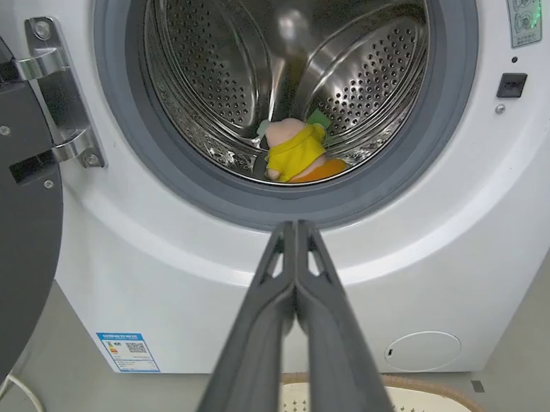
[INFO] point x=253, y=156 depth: 57.1 cm
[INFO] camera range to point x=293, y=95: 67.8 cm
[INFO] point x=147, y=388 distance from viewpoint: 59.7 cm
